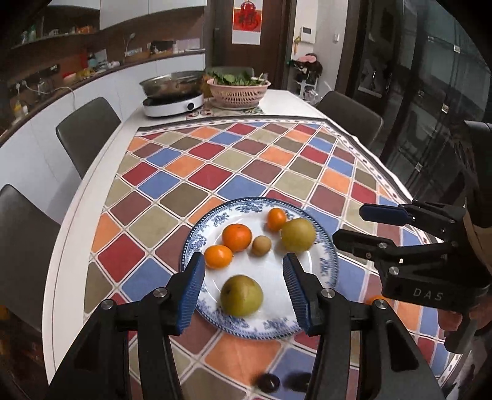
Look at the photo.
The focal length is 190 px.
If the white cooker and the small brown fruit at (x=261, y=245) exchange spots in this image, where does the small brown fruit at (x=261, y=245) sit relative to the white cooker, left or right?
left
After a quarter turn clockwise of the image, which of the small brown fruit at (x=261, y=245) or the white cooker lies closer to the right edge?
the white cooker
To touch the small brown fruit at (x=261, y=245) and then the white cooker, should the gripper travel to the left or right?
left
Ranking the objects by how close they appear to the image's bottom edge, closest first, does the small brown fruit at (x=261, y=245) rank above the white cooker?
yes
Someone says the white cooker is nearer to the camera than the small brown fruit at (x=261, y=245). Are they right?
no
